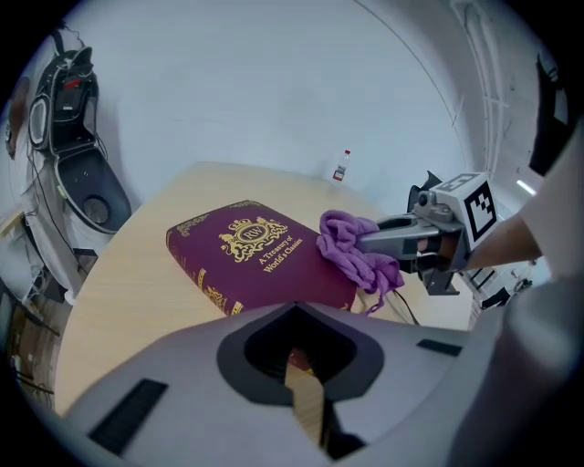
Prompt: the depth at the spot at (346, 128)?
Response: 74.8 centimetres

Prompt: the depth at the spot at (328, 187)?
Response: 75.9 centimetres

Prompt: the depth at the spot at (206, 153)?
Response: 63.0 centimetres

Prompt: the depth at the spot at (356, 139)?
Response: 81.2 centimetres

Prompt: the depth at the spot at (327, 224)?
Response: 17.2 centimetres

Prompt: the depth at the spot at (317, 151)?
Response: 81.0 centimetres

Prompt: Please determine how far apart the spot at (216, 290) and the spot at (317, 151) are.
Response: 94.0 centimetres

